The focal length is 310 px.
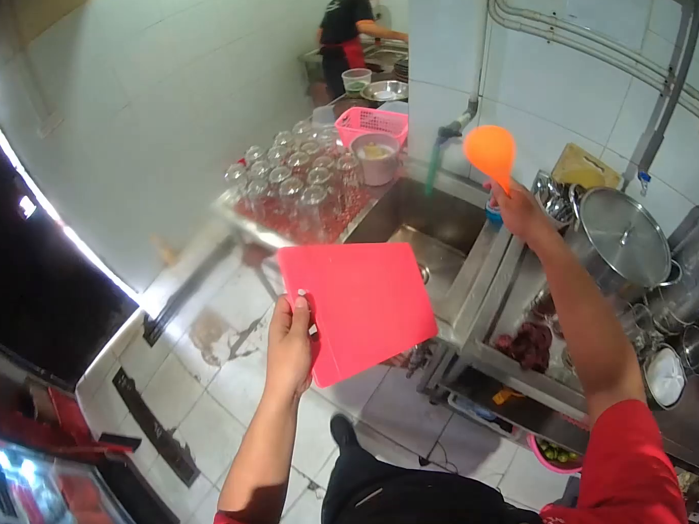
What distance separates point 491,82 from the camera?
0.72 m

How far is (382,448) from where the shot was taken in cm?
127.7

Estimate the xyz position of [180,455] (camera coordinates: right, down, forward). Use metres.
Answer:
(-1.004, 1.075, 1.349)

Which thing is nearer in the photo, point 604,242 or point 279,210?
point 604,242

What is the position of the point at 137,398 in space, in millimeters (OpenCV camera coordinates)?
(-1388, 837, 1528)

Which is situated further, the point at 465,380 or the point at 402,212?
the point at 402,212

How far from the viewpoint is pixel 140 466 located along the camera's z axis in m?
1.24

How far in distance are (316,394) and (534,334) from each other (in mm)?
1239

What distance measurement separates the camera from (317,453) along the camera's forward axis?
4.222 feet

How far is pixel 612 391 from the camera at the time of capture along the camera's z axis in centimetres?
26.0

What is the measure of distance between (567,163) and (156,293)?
8.225ft

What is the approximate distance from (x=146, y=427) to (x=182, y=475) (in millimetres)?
401

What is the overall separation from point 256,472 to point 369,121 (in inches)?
51.38

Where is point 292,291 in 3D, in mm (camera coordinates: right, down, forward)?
(-79, 41, 431)

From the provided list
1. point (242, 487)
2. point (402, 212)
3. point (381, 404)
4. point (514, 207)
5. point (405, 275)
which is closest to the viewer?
point (242, 487)

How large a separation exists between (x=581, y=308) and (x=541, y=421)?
36.36 inches

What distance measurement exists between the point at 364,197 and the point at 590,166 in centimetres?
75.1

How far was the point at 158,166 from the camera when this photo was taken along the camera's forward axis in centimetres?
174.9

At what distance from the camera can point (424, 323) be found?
1.957ft

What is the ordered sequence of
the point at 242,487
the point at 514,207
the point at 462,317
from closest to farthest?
the point at 242,487
the point at 514,207
the point at 462,317

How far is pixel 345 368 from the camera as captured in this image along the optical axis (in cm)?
44.0

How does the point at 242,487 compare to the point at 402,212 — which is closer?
the point at 242,487

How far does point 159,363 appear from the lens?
169.7 cm
